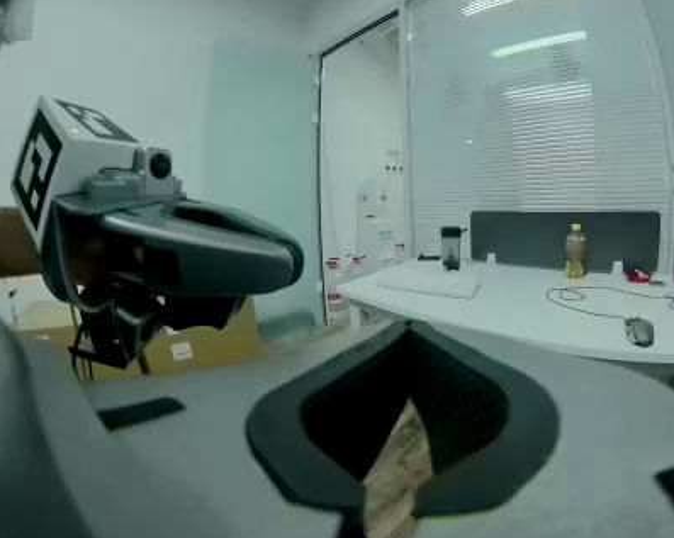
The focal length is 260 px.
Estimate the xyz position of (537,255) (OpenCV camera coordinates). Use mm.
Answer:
(832, -14, 878)

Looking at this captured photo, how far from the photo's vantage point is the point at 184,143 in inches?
62.89

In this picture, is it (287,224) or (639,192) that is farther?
(287,224)

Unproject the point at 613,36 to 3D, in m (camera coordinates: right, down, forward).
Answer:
(1.074, -0.877, 0.341)

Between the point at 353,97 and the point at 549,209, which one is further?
the point at 353,97

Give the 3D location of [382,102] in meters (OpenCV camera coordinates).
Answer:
(0.418, -1.743, 2.294)

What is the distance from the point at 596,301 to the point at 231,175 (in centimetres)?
214.2

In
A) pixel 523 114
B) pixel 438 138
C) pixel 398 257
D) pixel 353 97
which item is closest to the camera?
pixel 523 114

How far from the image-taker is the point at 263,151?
1.85m

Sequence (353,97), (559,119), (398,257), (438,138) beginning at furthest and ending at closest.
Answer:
(398,257) → (353,97) → (438,138) → (559,119)

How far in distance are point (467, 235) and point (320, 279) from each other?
1397 millimetres

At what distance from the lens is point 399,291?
2.997ft

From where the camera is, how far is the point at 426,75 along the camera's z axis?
109.4cm

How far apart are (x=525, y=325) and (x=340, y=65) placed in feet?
8.34

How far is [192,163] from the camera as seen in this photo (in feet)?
5.45

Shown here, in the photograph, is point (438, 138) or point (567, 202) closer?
point (567, 202)

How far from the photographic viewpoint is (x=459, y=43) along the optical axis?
89.0cm

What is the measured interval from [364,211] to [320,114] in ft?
3.45

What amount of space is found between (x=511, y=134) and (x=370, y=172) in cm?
175.2

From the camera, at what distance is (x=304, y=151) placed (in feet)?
6.52

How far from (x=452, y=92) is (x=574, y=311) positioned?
117.0 cm

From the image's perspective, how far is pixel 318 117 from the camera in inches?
77.24

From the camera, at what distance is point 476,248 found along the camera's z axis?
3.601 feet
